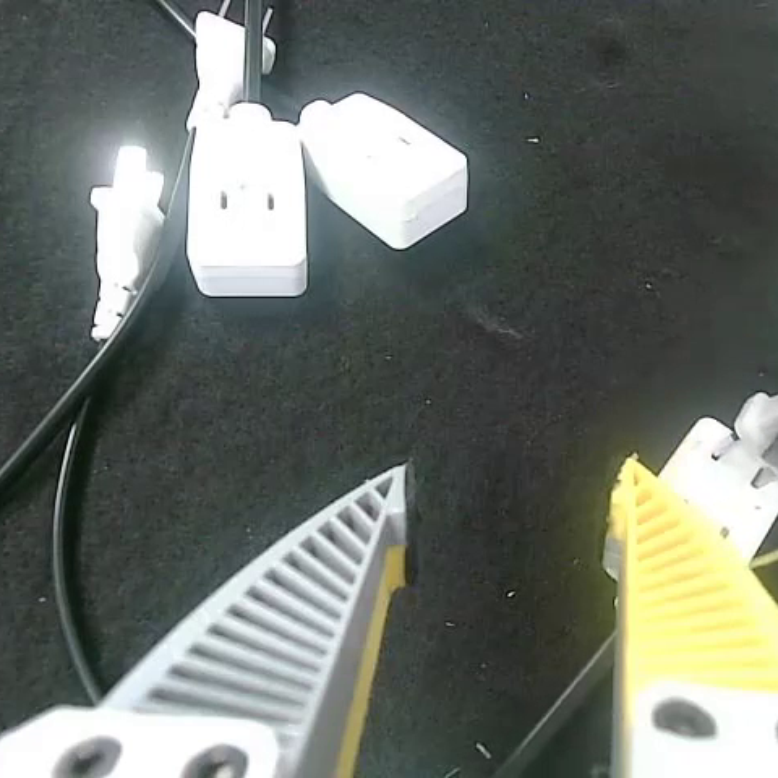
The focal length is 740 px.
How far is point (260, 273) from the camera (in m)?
0.20
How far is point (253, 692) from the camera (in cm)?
8.3
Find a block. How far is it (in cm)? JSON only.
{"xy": [720, 488], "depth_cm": 19.1}
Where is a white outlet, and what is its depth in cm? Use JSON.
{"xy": [247, 219], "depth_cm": 20.6}
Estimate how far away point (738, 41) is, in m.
0.32
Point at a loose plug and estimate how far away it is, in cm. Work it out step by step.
Location: (122, 213)
Edge pixels: (127, 146), (127, 312)
Size in the image = 312 - 146 = 166 px
Actual size ≈ 4.9 cm
Distance from the camera = focal length · actual size / size in the image = 740 · 4.9 / 166 = 21.8 cm
